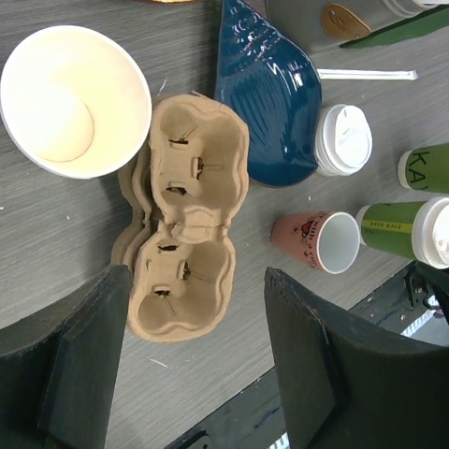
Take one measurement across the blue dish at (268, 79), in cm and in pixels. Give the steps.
Actual size ≈ 17.0 cm
Edge pixels: (262, 183), (273, 26)
Apparent size = √((273 - 262)² + (183 - 26)²) = 157 px
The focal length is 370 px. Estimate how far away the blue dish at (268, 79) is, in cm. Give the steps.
Depth = focal length · actual size / apparent size = 370 · 17.0 / 157 = 40.1 cm
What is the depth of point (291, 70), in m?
0.42
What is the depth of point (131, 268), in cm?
30.3
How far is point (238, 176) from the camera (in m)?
0.34
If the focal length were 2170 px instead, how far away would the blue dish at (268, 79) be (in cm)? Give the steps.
Depth = focal length · actual size / apparent size = 2170 · 17.0 / 157 = 235.0 cm
